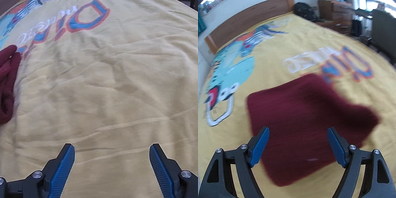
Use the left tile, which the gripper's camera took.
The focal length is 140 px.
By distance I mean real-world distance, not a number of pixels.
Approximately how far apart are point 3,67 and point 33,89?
0.474 feet

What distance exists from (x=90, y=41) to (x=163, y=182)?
268 mm

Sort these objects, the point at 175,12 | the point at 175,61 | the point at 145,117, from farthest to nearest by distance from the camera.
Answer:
1. the point at 175,12
2. the point at 175,61
3. the point at 145,117

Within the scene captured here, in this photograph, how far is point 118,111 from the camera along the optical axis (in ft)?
0.580

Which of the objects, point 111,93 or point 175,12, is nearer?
point 111,93

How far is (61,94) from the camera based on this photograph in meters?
0.223

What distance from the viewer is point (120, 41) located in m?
0.243

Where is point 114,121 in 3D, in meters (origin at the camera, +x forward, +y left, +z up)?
(0.173, -0.019, -0.027)

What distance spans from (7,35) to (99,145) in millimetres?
922

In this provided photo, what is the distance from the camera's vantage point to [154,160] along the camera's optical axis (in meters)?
0.093

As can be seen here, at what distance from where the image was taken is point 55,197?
0.219 ft

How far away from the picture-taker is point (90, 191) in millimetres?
140

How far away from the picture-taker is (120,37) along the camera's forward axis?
0.827 feet

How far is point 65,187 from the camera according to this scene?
15.2cm

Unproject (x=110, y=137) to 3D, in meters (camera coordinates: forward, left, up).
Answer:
(0.165, -0.013, -0.046)

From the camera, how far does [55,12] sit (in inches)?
20.43

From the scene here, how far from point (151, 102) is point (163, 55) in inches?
3.34

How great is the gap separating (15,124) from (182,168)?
0.889 ft

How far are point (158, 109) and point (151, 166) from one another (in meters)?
0.068

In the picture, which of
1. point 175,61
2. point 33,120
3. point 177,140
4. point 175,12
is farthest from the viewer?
point 175,12

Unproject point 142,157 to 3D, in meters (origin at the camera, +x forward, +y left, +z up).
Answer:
(0.140, -0.047, -0.063)

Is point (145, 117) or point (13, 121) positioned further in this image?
point (13, 121)

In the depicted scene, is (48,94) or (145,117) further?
(48,94)
